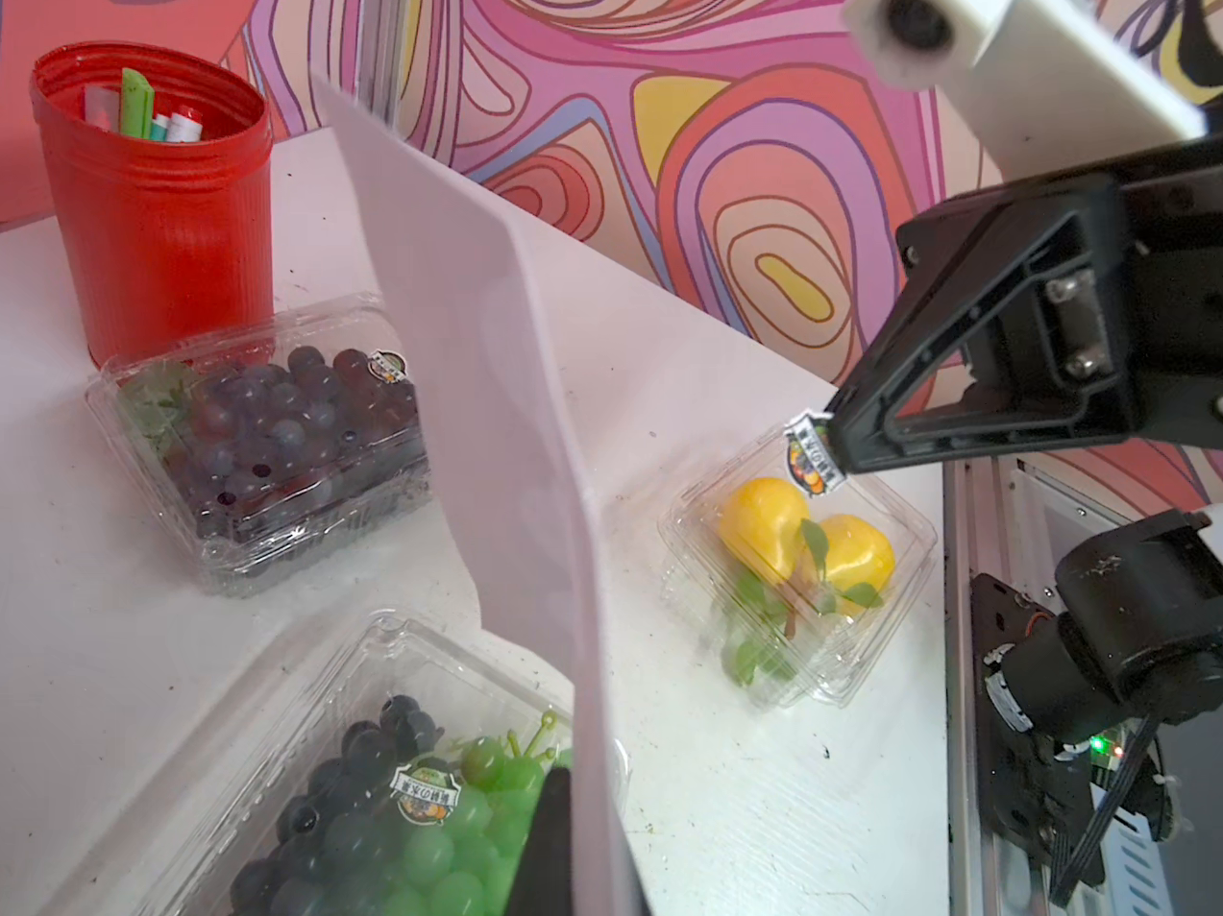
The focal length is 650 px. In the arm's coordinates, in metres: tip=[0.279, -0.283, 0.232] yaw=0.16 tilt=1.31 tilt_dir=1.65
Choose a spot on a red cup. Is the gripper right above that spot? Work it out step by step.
Red cup: pixel (159, 210)
Where the gripper would land: (571, 807)
Error right in the image ≈ -0.186 m
Error up in the image ≈ 0.276 m
Image right, in the arm's axes = (cos(yaw), sin(yaw)) = (cos(0.16), sin(0.16)) = (0.987, 0.159)
Image up, in the arm's axes = (-sin(yaw), cos(yaw)) = (-0.159, 0.987)
Move = error right * image right + error up * image up = -0.186 * (0.987, 0.159) + 0.276 * (-0.159, 0.987) = (-0.227, 0.243) m
New position = tip + move = (0.279, -0.283) + (-0.227, 0.243) = (0.052, -0.040) m
Distance to move = sqrt((-0.227)^2 + 0.243^2) = 0.333 m
Lined up (within 0.02 m)? 0.333 >= 0.02, so no
